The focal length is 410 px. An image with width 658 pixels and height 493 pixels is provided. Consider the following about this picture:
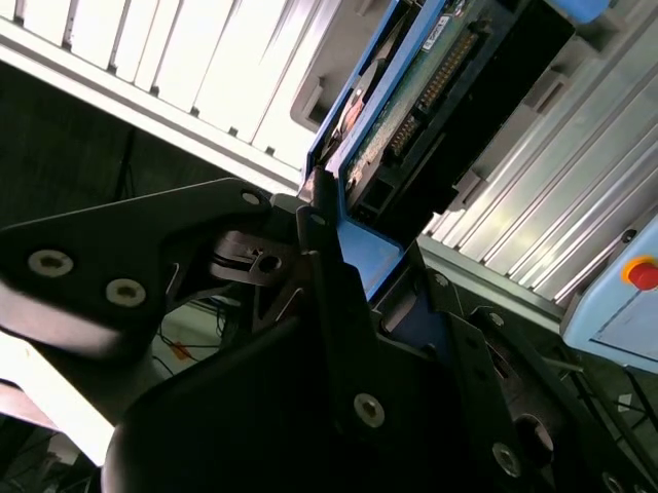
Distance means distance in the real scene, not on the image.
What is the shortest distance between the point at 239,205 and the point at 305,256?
0.072 feet

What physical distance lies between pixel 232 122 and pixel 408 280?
1.036 ft

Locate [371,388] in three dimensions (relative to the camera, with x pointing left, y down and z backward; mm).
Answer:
(-8, 25, -70)

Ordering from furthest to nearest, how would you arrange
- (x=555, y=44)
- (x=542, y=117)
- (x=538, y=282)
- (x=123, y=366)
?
(x=538, y=282), (x=542, y=117), (x=555, y=44), (x=123, y=366)

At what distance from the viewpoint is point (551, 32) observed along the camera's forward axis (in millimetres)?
105

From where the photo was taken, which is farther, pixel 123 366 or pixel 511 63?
pixel 511 63

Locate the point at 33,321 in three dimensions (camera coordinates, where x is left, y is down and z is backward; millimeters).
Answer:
(47, 12, -64)

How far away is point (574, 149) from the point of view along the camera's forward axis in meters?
0.409

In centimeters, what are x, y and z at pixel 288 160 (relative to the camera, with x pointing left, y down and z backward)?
(4.0, -8.5, -41.3)

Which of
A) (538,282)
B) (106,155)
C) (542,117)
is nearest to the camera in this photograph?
(542,117)

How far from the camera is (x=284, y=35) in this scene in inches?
13.92

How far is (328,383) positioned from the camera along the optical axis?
0.221 ft

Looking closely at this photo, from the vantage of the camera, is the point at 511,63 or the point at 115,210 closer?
the point at 115,210

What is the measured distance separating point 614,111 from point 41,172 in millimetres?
1456

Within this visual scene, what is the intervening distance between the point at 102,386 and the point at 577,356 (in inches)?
72.84

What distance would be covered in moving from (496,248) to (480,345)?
0.407 m

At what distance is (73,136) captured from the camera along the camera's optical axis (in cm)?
119.5

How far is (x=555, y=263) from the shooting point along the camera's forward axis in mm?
483

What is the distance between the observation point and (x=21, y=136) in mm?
1198

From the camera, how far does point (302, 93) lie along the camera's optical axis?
0.369m

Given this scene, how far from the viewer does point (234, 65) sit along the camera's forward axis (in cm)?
36.6

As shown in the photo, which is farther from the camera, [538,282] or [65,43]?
[538,282]
